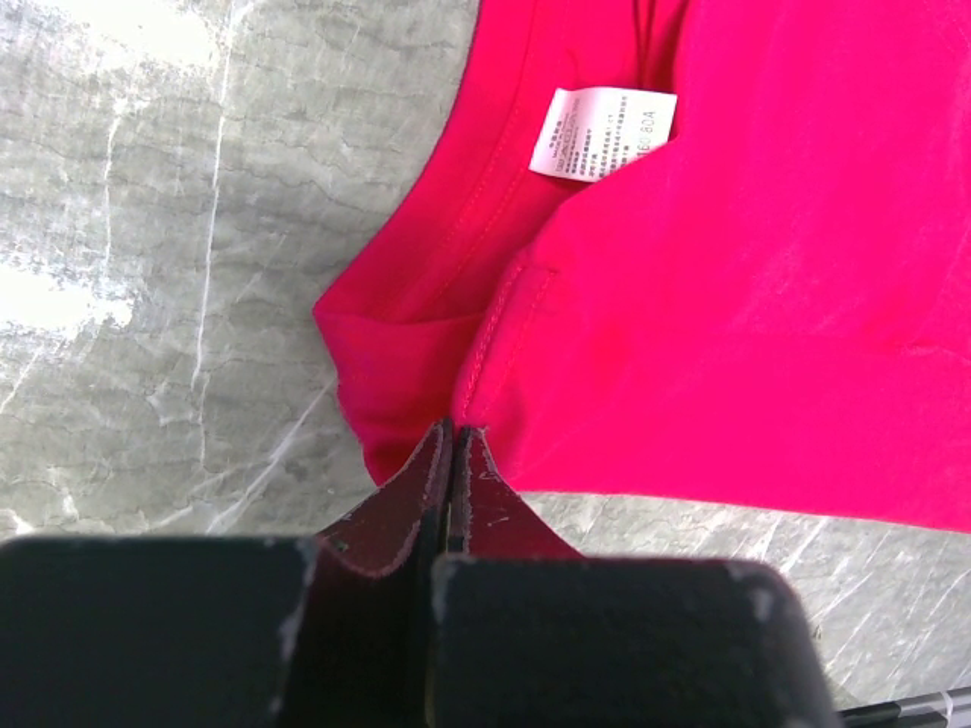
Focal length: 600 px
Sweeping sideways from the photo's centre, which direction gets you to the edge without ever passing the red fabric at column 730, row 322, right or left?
left
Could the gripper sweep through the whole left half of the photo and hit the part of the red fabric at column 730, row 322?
no
